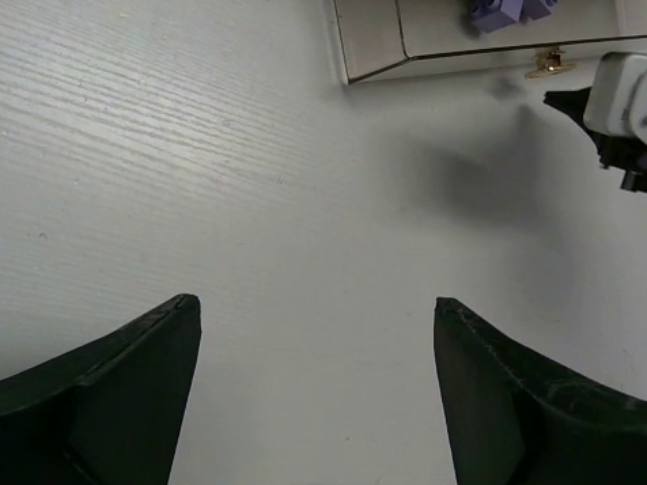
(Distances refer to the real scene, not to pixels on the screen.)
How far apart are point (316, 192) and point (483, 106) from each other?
0.17m

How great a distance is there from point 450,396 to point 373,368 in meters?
0.27

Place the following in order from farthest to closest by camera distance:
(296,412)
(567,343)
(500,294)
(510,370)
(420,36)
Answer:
(567,343) > (500,294) > (420,36) > (296,412) > (510,370)

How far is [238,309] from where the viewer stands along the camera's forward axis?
0.34 metres

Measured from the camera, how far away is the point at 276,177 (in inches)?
13.80

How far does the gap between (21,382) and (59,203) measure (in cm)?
23.1

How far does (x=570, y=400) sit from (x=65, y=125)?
292 millimetres

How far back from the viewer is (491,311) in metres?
0.45

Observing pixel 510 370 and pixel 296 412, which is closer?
pixel 510 370

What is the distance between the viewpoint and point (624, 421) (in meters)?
0.06

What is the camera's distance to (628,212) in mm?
531

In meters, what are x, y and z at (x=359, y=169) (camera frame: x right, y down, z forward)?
(0.026, -0.052, 0.380)

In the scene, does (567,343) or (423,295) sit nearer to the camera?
(423,295)

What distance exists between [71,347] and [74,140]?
11.4cm

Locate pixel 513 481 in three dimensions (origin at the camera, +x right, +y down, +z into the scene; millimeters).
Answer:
(30, 37, 82)

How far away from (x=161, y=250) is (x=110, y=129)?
7.4cm

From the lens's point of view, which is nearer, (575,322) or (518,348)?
(518,348)

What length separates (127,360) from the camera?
0.10m

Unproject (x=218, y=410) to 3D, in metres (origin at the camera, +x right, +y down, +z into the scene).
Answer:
(-0.067, 0.107, 0.337)

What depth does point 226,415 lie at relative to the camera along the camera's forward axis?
340mm

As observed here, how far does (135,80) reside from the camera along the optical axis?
30.7 cm

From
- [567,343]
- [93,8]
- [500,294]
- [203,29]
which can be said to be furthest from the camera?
[567,343]

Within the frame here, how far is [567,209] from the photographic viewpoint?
487mm
